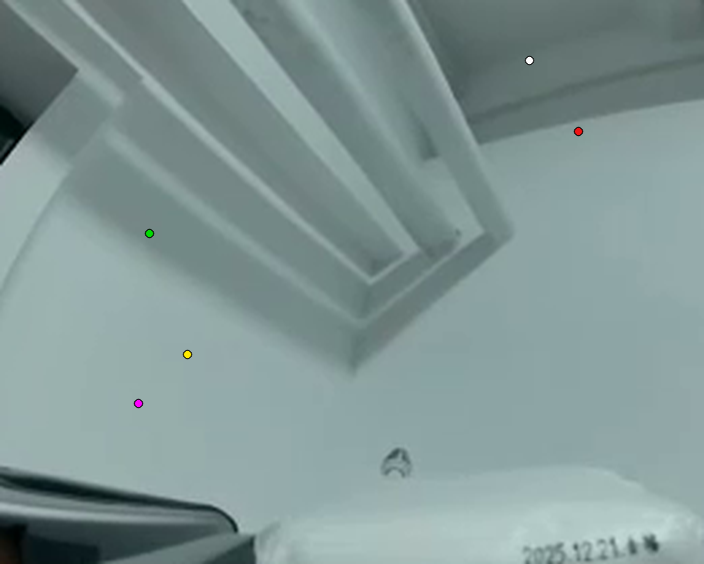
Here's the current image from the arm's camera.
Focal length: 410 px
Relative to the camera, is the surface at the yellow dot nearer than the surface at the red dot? yes
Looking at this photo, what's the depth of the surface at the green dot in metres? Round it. approx. 0.95 m
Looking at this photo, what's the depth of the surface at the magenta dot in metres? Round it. approx. 0.83 m
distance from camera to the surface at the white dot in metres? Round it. approx. 1.99 m
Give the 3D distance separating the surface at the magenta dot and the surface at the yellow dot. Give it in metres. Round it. approx. 0.16 m
